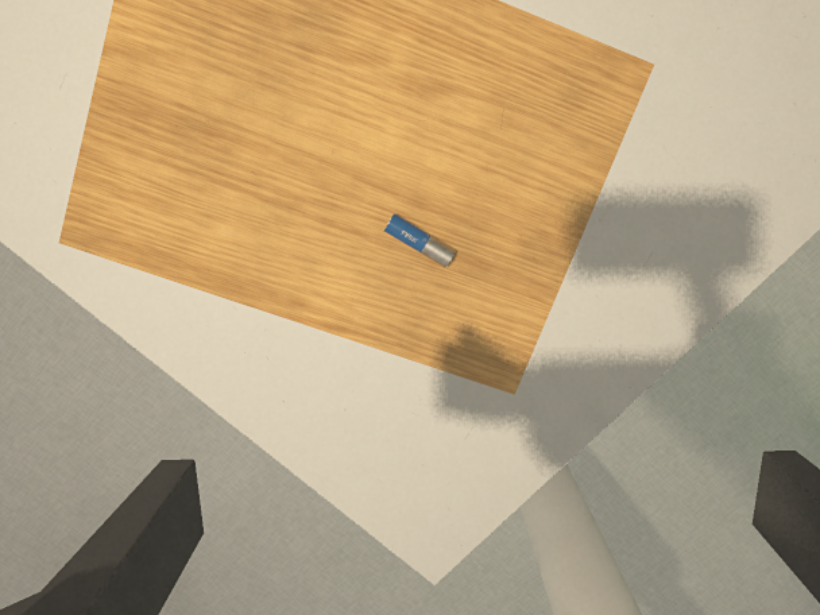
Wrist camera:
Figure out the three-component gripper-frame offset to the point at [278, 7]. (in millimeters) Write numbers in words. left one hundred three millimetres, up one hundred forty-six millimetres and forward three hundred fourteen millimetres
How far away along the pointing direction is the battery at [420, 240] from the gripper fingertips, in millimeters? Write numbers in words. two hundred ninety-seven millimetres
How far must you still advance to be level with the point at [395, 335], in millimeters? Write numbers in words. three hundred nine millimetres
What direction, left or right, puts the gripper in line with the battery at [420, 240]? left
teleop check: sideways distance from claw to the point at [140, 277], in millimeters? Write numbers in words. left two hundred eleven millimetres
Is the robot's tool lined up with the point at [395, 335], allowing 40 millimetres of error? nope
